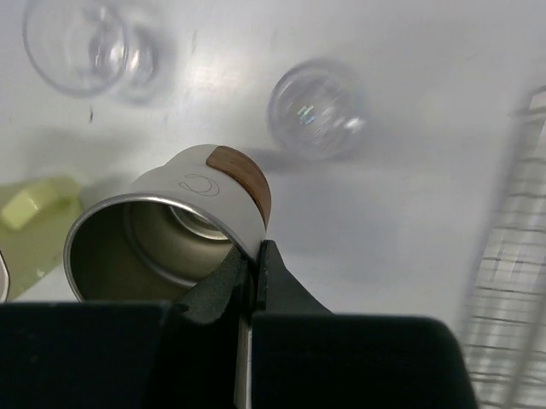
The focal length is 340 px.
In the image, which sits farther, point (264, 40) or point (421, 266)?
point (421, 266)

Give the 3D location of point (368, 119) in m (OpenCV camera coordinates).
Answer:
(0.081, -0.073, 0.278)

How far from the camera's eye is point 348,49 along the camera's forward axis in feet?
0.865

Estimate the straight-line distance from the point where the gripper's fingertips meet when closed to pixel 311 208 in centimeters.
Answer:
15.8

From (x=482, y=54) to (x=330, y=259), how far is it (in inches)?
8.33

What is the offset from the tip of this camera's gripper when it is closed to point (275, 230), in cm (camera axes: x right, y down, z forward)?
(1.0, 0.4, 15.7)

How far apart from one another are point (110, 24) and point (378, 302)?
339 mm

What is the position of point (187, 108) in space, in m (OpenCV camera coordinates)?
(-0.070, -0.082, 0.277)

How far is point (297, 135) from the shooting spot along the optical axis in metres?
0.283

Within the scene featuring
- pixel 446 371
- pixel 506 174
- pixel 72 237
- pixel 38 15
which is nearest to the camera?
pixel 446 371

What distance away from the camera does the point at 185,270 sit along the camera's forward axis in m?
0.168

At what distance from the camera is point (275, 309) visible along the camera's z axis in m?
0.074

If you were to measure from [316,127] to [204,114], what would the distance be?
95 millimetres

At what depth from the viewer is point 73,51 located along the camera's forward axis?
0.869 feet

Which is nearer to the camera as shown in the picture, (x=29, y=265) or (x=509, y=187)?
(x=29, y=265)

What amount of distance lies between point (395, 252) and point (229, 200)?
23.0cm

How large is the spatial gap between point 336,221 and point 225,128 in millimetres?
128

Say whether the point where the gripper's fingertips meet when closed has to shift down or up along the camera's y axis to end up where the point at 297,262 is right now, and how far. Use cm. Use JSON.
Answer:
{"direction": "down", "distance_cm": 3.5}

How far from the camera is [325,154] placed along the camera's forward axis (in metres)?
0.287

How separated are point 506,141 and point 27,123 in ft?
1.339

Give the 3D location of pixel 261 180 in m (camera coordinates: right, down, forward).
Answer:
(-0.005, -0.013, 0.167)

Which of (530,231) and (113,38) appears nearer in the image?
(113,38)

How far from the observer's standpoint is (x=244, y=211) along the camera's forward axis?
132 mm

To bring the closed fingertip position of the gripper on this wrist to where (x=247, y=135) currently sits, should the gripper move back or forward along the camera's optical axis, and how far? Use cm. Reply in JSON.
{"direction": "forward", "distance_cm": 13.4}

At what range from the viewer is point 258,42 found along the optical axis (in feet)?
0.861

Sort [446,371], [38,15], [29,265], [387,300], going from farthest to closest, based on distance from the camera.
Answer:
[387,300] > [38,15] > [29,265] > [446,371]

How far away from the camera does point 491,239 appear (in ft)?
1.006
